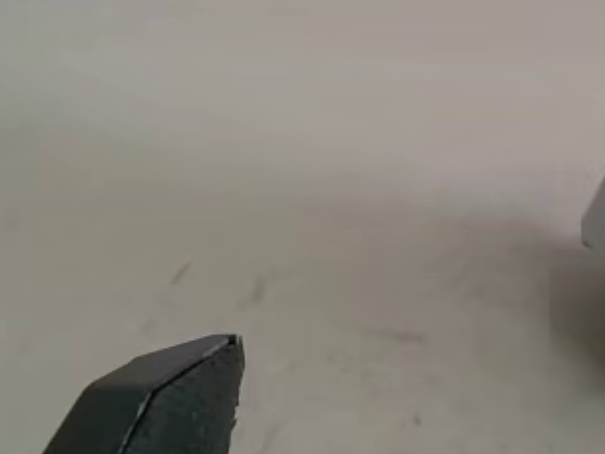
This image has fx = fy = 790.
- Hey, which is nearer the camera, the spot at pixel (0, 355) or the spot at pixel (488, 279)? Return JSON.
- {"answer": "spot at pixel (0, 355)"}
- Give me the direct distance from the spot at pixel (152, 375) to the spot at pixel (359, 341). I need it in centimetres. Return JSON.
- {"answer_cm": 11.6}
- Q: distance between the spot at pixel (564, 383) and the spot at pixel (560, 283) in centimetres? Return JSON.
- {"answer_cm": 4.6}
